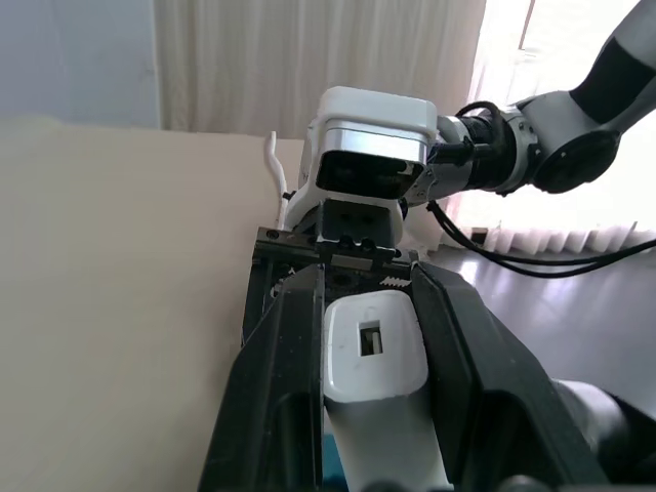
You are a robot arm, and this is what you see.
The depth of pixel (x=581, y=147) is 28.4 cm.
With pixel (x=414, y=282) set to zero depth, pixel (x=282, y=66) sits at 116.1 cm.
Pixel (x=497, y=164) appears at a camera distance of 29.4 cm.
